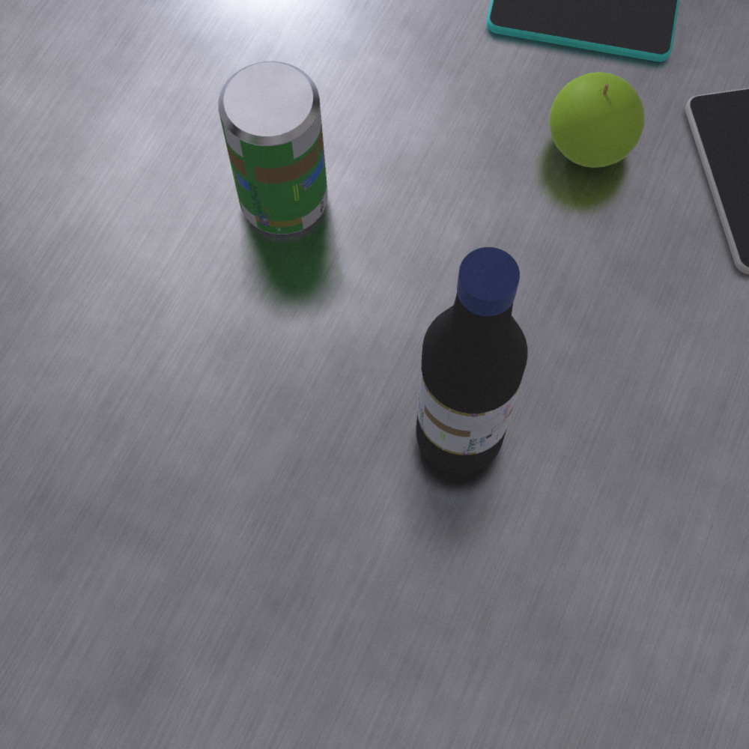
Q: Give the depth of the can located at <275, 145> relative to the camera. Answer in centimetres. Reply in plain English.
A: I'd estimate 71.4 cm.
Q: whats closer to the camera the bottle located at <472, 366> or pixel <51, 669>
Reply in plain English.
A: The bottle located at <472, 366>.
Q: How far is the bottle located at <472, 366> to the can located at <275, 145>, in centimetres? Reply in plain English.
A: Looks like 21.4 cm.
